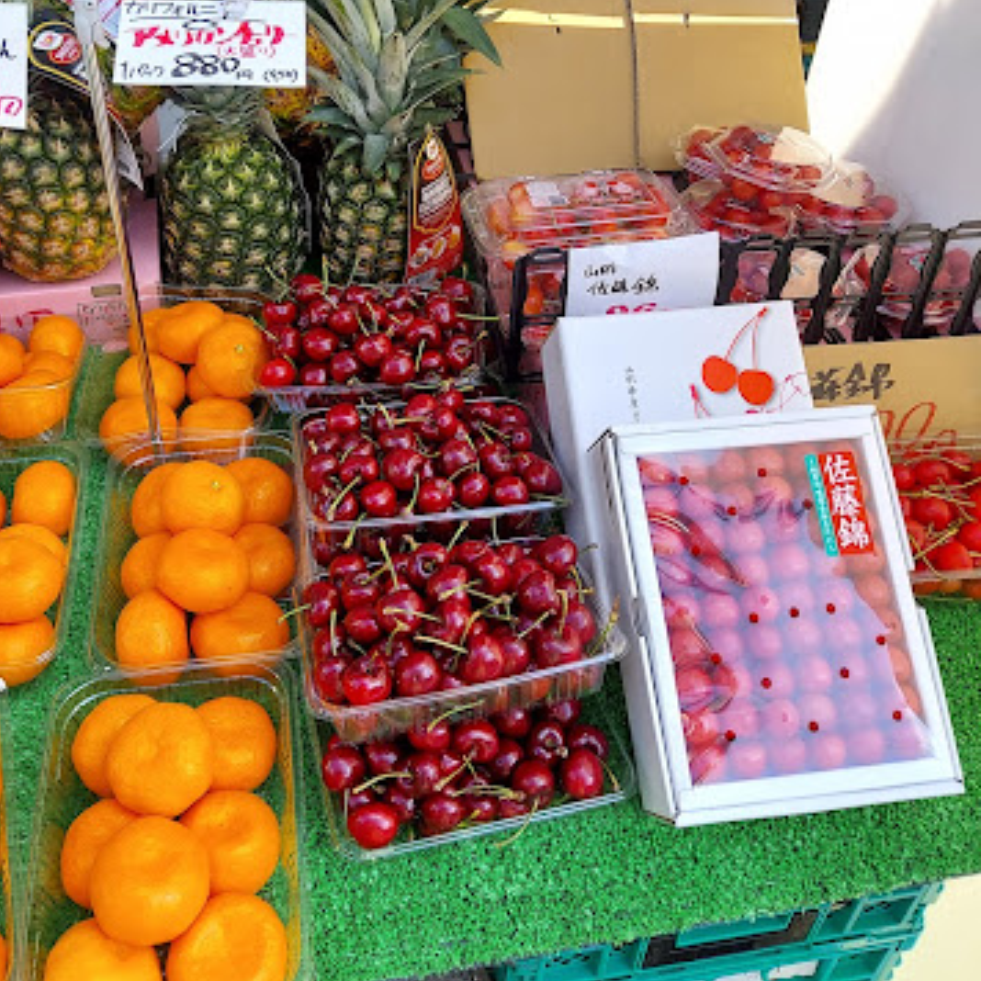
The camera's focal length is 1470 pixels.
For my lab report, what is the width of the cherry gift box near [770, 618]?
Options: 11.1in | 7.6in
7.6in
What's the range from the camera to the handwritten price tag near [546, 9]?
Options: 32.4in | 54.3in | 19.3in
54.3in
